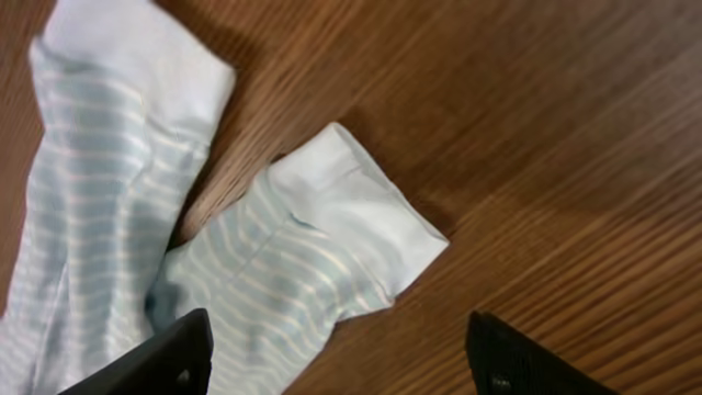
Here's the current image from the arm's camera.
Query: In image terms, is the garment at (308, 256) left of the end effector? (Y/N)
Result: Y
Query: Please report the distance between the lens and the garment at (308, 256). I need it in metres. Number only.
Result: 0.157
